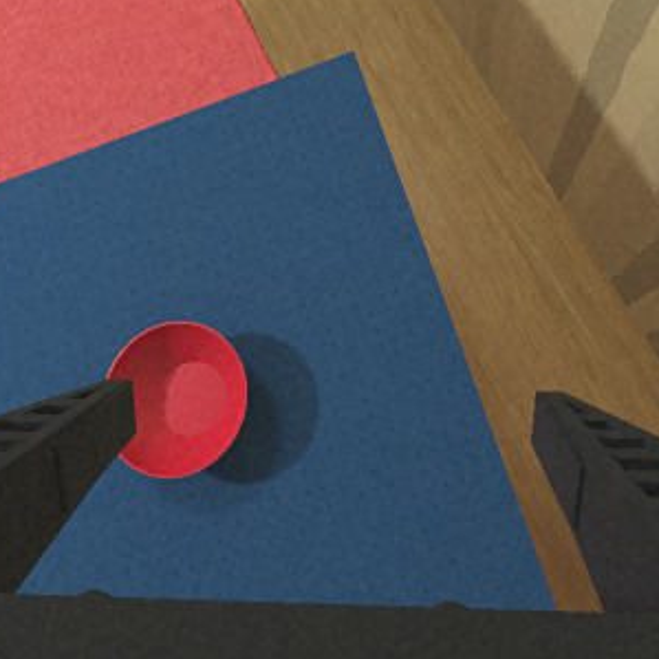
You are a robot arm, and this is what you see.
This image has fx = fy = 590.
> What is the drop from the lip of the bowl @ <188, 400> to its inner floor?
2.7 centimetres
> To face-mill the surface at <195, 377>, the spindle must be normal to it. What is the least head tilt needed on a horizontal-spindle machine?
90 deg
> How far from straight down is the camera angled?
15 deg
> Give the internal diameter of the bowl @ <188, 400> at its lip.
9.4 centimetres
